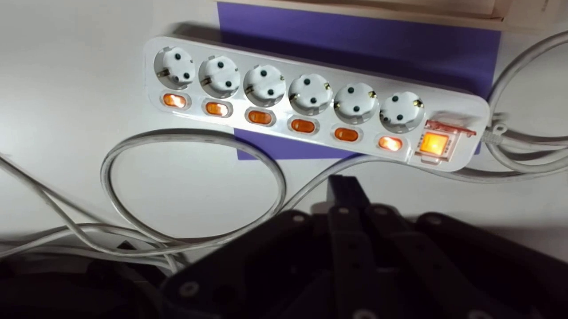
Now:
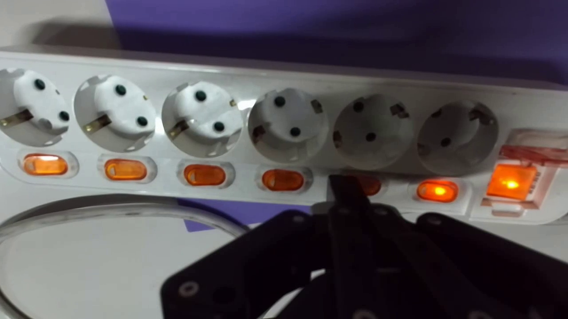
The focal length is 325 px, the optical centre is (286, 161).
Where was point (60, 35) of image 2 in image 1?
[189, 30]
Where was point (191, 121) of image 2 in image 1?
[255, 87]
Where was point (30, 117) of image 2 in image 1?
[168, 73]
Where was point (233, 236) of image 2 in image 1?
[266, 164]
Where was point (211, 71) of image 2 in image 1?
[273, 59]
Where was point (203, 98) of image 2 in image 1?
[264, 74]
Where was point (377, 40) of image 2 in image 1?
[368, 53]
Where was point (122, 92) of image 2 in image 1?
[221, 66]
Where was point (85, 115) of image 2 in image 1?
[201, 76]
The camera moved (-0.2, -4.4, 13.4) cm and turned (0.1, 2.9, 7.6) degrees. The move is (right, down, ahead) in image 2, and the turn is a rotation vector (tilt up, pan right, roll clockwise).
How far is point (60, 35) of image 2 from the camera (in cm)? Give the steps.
Match in image 1: (189, 30)
Lens distortion: small
With the camera's turn undone = (189, 30) rotated by (-0.1, -2.9, -7.6) degrees = (154, 44)
Shift in x = 154 − 60 = 94 px
Pixels from centre = 154 − 286 = -132 px
Depth = (focal length × move right − pixels from centre × move ahead) ÷ shift = (325 × (-0.2) − (-132) × 13.4) ÷ 94 = (-65 − (-1768.8)) ÷ 94 = 1703.8 ÷ 94 = 18.1 cm
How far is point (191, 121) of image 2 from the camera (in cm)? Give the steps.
Match in image 1: (255, 87)
Lens distortion: small
With the camera's turn undone = (255, 87) rotated by (-0.1, -2.9, -7.6) degrees = (229, 93)
Shift in x = 229 − 191 = 38 px
Pixels from centre = 229 − 286 = -57 px
Depth = (focal length × move right − pixels from centre × move ahead) ÷ shift = (325 × (-0.2) − (-57) × 13.4) ÷ 38 = (-65 − (-763.8)) ÷ 38 = 698.8 ÷ 38 = 18.4 cm
